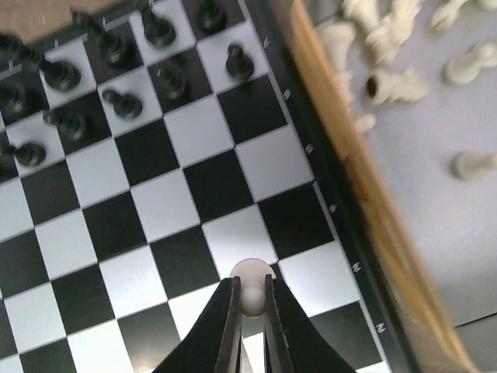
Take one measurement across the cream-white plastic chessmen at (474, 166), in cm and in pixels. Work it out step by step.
Actual size ≈ 1.5 cm
Edge pixels: (474, 151), (474, 180)
Size in pixels = 180 - 151 = 29 px
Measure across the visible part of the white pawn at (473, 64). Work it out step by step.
Actual size ≈ 1.2 cm
Edge pixels: (466, 53), (479, 73)
Size in pixels = sqrt((479 - 466)^2 + (73 - 53)^2) = 24 px
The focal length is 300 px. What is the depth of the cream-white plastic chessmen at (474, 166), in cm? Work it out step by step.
Depth = focal length * actual size / size in pixels = 300 * 1.5 / 29 = 15.5 cm
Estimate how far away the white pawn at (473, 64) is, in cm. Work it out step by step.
Depth = focal length * actual size / size in pixels = 300 * 1.2 / 24 = 15.0 cm
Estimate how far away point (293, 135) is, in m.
0.160
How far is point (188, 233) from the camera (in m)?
0.164
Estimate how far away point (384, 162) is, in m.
0.165
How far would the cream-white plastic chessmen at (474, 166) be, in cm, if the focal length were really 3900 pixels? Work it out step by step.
Depth = focal length * actual size / size in pixels = 3900 * 1.5 / 29 = 201.7 cm
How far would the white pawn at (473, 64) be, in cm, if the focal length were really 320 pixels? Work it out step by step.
Depth = focal length * actual size / size in pixels = 320 * 1.2 / 24 = 16.0 cm
